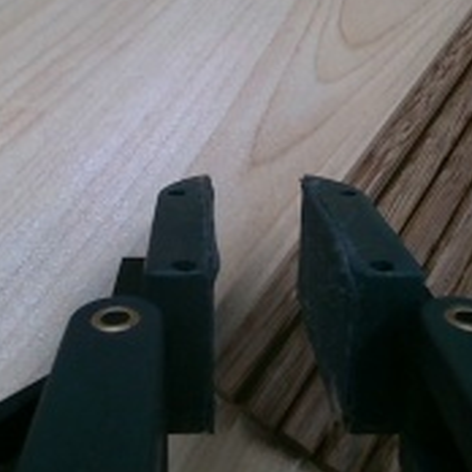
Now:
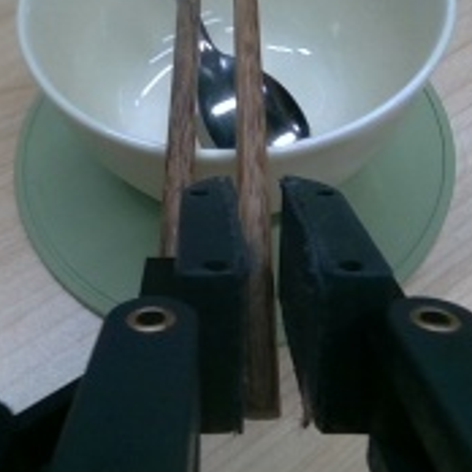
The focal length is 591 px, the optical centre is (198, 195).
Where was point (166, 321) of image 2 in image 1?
on the gripper
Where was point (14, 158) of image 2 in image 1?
out of view
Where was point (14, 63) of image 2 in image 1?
out of view
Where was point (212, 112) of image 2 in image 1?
out of view
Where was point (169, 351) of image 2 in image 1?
on the gripper
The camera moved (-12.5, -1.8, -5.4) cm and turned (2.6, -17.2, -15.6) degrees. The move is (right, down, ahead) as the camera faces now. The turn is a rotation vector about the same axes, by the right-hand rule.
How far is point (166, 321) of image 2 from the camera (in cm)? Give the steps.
Match in image 1: it moves with the camera, so can't triangulate
Depth: about 6.9 cm
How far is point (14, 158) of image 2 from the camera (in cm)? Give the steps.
Match in image 1: out of view, so can't triangulate
Depth: about 22.1 cm
